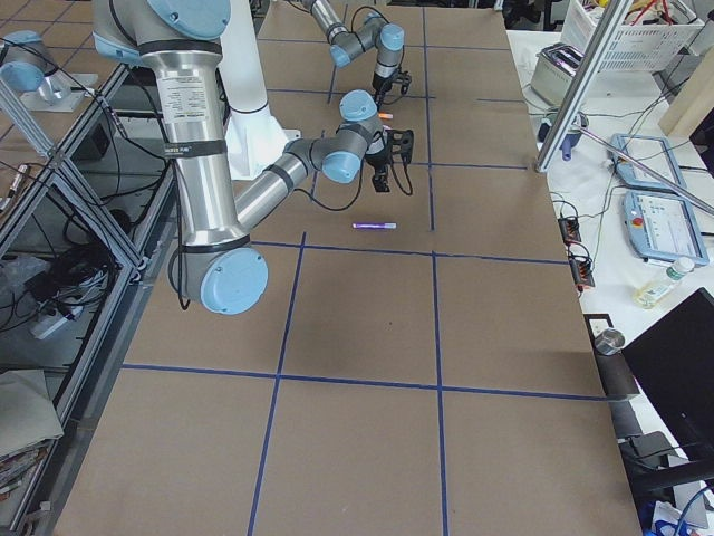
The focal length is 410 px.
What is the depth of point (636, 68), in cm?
197.7
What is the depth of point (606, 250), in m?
1.377
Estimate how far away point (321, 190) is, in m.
1.396
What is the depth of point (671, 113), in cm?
170.4
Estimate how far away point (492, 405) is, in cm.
98.0
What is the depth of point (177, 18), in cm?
54.0
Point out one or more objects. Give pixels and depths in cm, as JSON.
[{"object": "purple highlighter pen", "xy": [358, 225], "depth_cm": 129.2}, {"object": "small metal cup", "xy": [609, 342], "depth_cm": 108.5}, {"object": "silver white toaster", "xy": [556, 66], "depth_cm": 174.1}, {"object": "orange terminal block", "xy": [580, 267], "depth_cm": 128.7}, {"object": "aluminium frame post", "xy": [617, 17], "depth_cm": 101.4}, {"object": "black monitor", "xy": [674, 359], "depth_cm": 85.3}]
